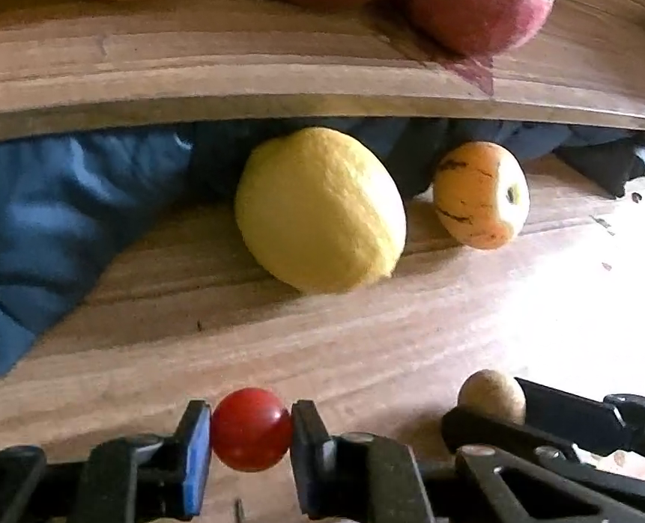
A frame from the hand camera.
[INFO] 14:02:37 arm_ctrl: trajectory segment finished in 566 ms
**From the viewpoint of this shot, is the spot at pixel (340, 330) under 400 millimeters away?**
yes

**Need depth of the brown fruit near (491, 395) from the camera. [millimetres]**
Roughly 187 millimeters.

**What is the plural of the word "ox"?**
Oxen

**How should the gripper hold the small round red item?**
Use a light, even squeeze from both sides so that it isn't crushed.

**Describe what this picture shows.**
Black gripper jaws are around a small red ball-like item and a small tan one on a wooden surface, with a lemon, an orange-yellow fruit, blue fabric and a wooden board behind them.

**What's the camera depth reading for the small red tomato near (251, 430)? [millimetres]**
134 millimeters, roughly.

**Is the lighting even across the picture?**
No, it's very bright on the right.

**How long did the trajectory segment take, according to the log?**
The trajectory segment took 566 ms.

